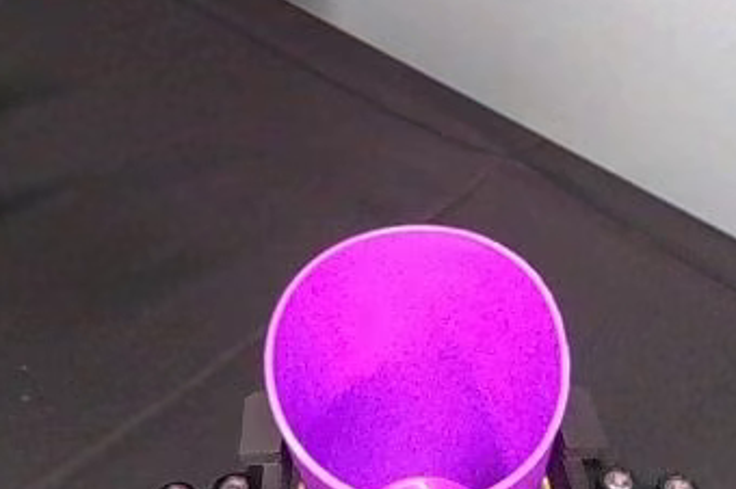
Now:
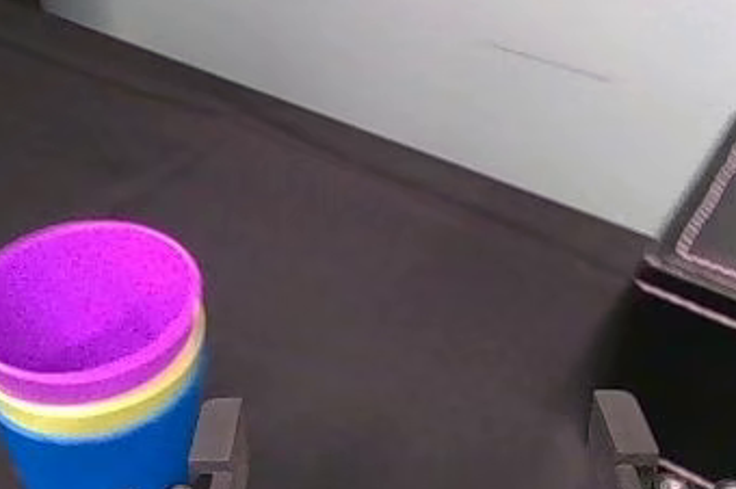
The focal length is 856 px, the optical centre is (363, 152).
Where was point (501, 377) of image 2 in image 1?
out of view
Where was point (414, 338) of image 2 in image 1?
[725, 483]
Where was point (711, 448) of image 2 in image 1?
out of view
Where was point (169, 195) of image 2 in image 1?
hidden
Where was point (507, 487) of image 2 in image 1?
out of view
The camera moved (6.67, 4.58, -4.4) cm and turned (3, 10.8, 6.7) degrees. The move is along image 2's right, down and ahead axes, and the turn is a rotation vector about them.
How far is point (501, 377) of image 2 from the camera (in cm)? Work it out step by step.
In image 1: out of view, so can't triangulate
Depth by eye: about 35.9 cm
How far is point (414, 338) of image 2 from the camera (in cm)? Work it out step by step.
In image 1: (725, 483)
Lens distortion: small
With the camera's turn undone = (725, 483) rotated by (-3, -10.8, -6.7) degrees = (589, 479)
Disparity in x = 589 - 414 = 175 px
Pixels from centre = 589 - 363 = 226 px
Depth = (focal length * move right - pixels from centre * move ahead) / disparity = (856 * 6.67 - 226 * (-4.4)) / 175 = (5709.52 - (-994.4)) / 175 = 6703.92 / 175 = 38.3 cm
